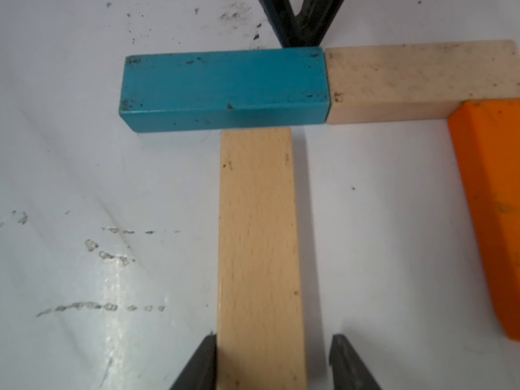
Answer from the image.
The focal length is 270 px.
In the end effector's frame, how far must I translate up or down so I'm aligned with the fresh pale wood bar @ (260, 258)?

In the gripper frame, the vertical correction needed to align with the fresh pale wood bar @ (260, 258) is 28 millimeters up.

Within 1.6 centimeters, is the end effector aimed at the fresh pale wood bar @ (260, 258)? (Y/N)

N

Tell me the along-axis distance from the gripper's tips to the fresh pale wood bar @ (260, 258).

The approach depth from the fingertips to the fresh pale wood bar @ (260, 258) is about 14 millimeters.

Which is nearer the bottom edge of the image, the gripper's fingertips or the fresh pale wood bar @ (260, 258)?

The gripper's fingertips are nearer the bottom of the image than the fresh pale wood bar @ (260, 258).

